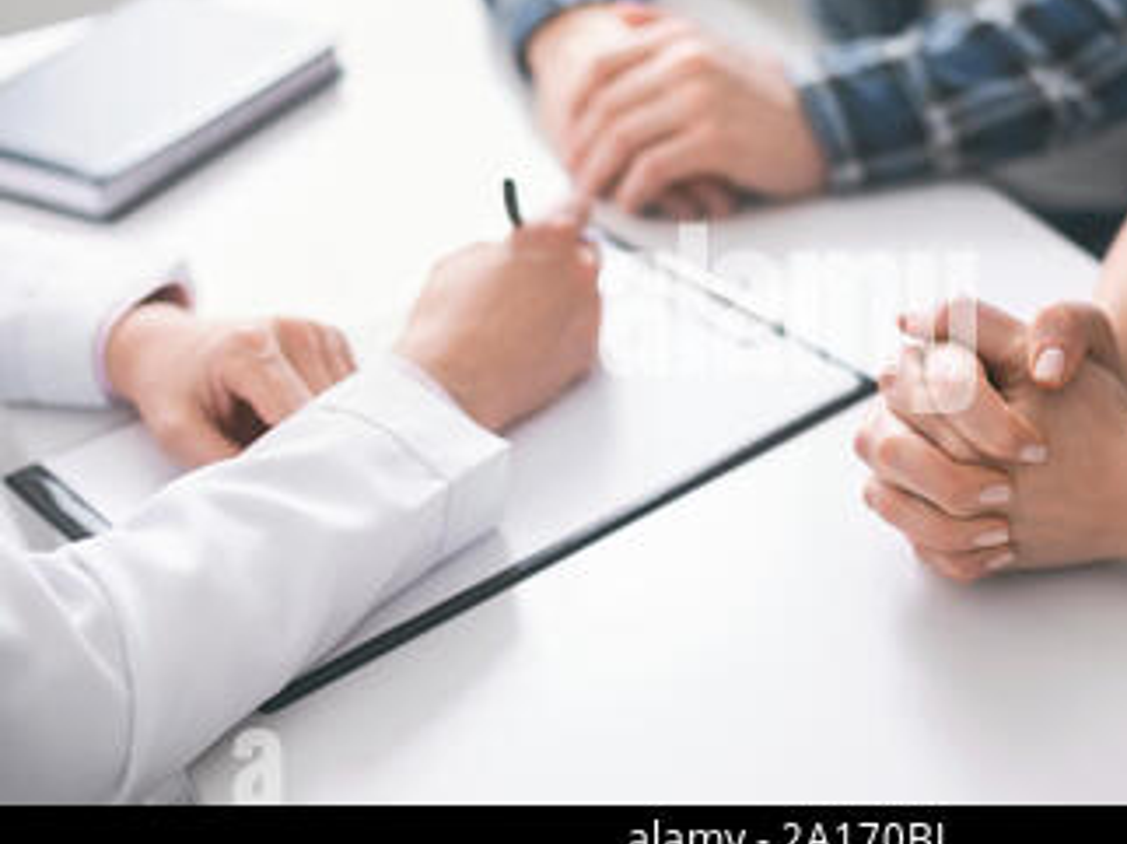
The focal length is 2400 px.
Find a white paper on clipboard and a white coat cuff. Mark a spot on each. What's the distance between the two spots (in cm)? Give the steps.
White paper on clipboard: pixel (586, 436), depth ≈ 96.1 cm
White coat cuff: pixel (432, 443), depth ≈ 90.7 cm
Gap across the image ≈ 5.4 cm
Depth gap = 96.1 - 90.7 = 5.4 cm
Straight-line distance = √(gap across the image² + depth gap²) = √(5.4² + 5.4²) = 7.6 cm
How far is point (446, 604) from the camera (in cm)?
88.4
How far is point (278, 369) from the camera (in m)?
0.95
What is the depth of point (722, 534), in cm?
90.6
